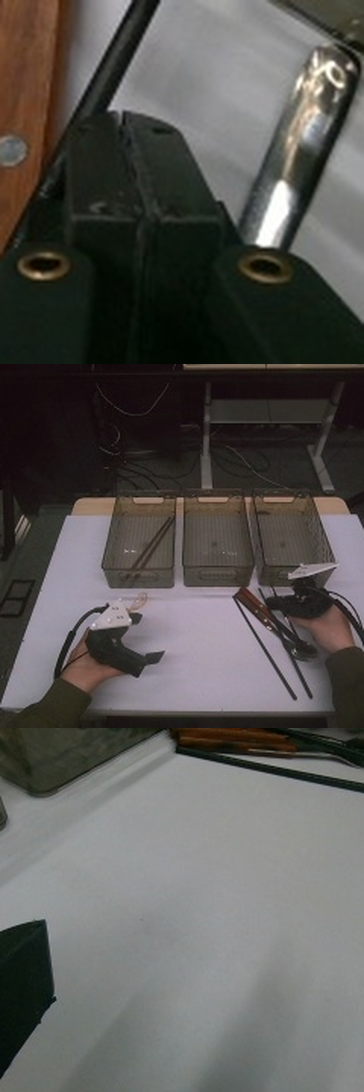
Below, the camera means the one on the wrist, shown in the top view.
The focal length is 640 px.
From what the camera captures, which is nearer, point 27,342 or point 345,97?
point 27,342

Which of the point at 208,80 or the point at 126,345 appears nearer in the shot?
the point at 126,345

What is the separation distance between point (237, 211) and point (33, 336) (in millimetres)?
61

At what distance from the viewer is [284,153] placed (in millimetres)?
116

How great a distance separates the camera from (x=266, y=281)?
0.069m

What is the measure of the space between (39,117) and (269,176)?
0.134 feet

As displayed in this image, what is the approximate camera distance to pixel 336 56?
0.122 metres

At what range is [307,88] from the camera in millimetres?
120

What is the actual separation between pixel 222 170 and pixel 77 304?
5.8cm

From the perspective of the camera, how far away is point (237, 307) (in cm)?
6.5

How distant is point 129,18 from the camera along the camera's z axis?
0.123 meters

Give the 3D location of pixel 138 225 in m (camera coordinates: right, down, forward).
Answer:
(-0.005, 0.005, 0.072)

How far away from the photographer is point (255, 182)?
0.375 ft

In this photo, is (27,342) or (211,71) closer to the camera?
(27,342)

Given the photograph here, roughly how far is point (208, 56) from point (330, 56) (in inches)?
0.87

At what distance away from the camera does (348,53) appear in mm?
122

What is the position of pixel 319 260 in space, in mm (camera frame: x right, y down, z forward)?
(21, 12, 109)

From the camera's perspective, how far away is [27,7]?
0.115 meters

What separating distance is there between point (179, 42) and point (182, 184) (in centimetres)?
5.3

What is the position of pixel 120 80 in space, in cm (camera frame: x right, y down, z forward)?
(-1.2, -2.0, 12.0)

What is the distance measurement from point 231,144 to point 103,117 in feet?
0.078
